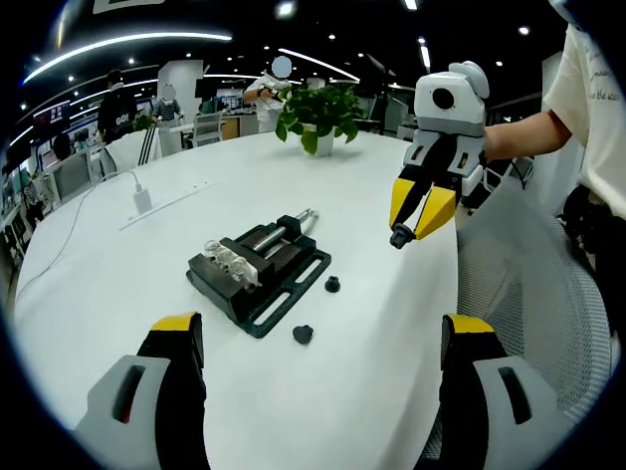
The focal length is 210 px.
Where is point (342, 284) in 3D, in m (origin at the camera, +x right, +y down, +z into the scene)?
(0.036, 0.060, 0.251)

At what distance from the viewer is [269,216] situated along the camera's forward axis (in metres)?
0.374

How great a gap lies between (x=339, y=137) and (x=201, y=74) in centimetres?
523.6

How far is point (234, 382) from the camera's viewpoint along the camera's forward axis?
141mm

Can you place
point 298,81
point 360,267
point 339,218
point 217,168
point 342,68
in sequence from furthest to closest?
1. point 298,81
2. point 342,68
3. point 217,168
4. point 339,218
5. point 360,267

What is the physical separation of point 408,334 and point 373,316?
0.147ft

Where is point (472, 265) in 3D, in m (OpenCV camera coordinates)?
(0.267, 0.054, 0.278)

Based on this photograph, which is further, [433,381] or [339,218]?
[339,218]

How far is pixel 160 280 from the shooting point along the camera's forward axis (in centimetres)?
22.4

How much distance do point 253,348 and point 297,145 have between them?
927 mm

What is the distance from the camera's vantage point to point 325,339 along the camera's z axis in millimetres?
188

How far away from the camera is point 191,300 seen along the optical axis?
20.9cm

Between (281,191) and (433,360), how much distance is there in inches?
17.05

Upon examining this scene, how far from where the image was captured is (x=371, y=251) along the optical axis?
306 mm

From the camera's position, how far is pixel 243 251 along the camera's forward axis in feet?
0.731

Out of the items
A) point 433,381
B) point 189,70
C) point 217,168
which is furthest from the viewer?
point 189,70

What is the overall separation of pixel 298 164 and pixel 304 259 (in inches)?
18.52

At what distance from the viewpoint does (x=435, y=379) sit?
0.141m

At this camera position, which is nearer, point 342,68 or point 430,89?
point 430,89

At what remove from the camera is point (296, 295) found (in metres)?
0.226

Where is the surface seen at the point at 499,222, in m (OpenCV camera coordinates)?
(0.315, -0.018, 0.253)

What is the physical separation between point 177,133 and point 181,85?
2.642 metres
